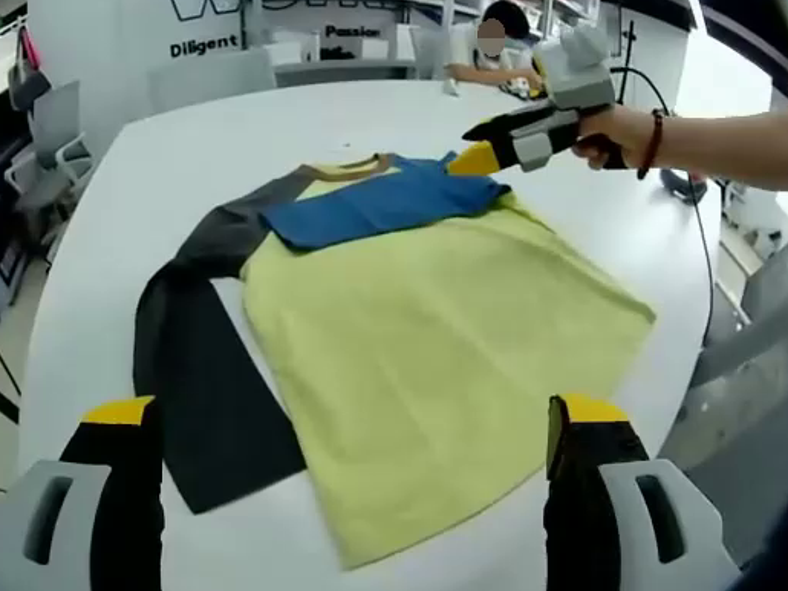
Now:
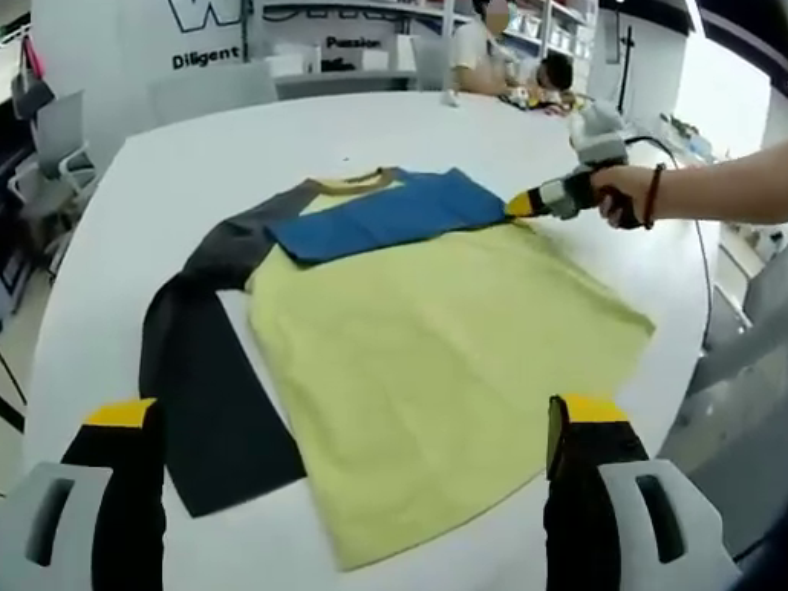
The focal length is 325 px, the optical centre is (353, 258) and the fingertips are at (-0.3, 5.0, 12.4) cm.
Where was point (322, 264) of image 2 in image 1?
[317, 250]
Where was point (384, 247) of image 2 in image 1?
[381, 233]
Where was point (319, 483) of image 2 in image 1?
[320, 477]
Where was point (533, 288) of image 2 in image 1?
[532, 275]
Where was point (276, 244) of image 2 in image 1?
[271, 231]
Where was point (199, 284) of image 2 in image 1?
[193, 272]
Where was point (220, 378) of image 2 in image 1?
[216, 368]
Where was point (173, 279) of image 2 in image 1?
[165, 267]
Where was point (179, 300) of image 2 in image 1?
[173, 290]
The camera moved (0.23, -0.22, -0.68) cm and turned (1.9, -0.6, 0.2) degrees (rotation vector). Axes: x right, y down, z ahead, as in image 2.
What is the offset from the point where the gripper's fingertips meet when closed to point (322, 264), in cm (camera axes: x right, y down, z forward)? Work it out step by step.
In image 1: (317, 250)
Lens distortion: small
With the camera's turn undone = (317, 250) rotated by (-1.9, 0.6, -0.2) degrees = (320, 261)
Parallax in y = 261 - 264 = -3 px, too small to triangulate
Estimated depth: about 32.0 cm
Right of the camera = (x - centre x) * depth / focal length = (322 - 353) * 32.0 / 325 = -3.1 cm
Down from the camera = (y - centre y) * depth / focal length = (264 - 258) * 32.0 / 325 = 0.6 cm
Offset = (right, down, depth) - fingertips = (-3.1, 0.6, 32.0) - (-0.3, 5.0, 12.4) = (-2.8, -4.4, 19.6) cm
Would closing now pinch that exact spot? no
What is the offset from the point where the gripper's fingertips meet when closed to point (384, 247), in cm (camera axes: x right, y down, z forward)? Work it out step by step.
In image 1: (381, 233)
Lens distortion: small
With the camera's turn undone = (381, 233) rotated by (-1.9, 0.6, -0.2) degrees = (384, 244)
Parallax in y = 244 - 247 = -3 px, too small to triangulate
Estimated depth: about 34.3 cm
Right of the camera = (x - centre x) * depth / focal length = (384 - 353) * 34.3 / 325 = 3.3 cm
Down from the camera = (y - centre y) * depth / focal length = (247 - 258) * 34.3 / 325 = -1.2 cm
Offset = (right, down, depth) - fingertips = (3.3, -1.2, 34.3) - (-0.3, 5.0, 12.4) = (3.6, -6.2, 21.9) cm
Would closing now pinch that exact spot? no
